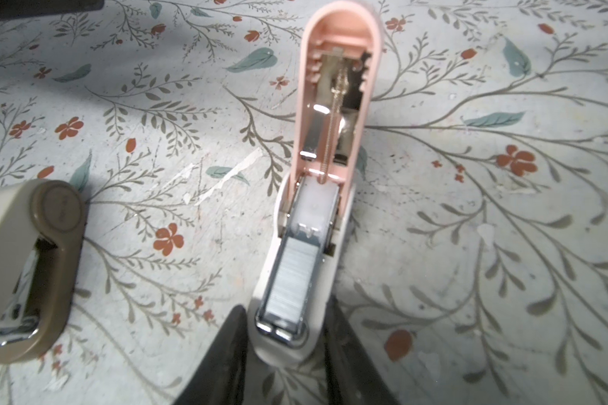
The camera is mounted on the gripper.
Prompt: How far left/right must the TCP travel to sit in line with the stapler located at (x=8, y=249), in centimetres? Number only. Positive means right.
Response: -10

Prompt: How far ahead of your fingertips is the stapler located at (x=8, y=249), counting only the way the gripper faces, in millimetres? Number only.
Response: 12

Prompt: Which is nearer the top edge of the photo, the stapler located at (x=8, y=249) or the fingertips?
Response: the stapler located at (x=8, y=249)

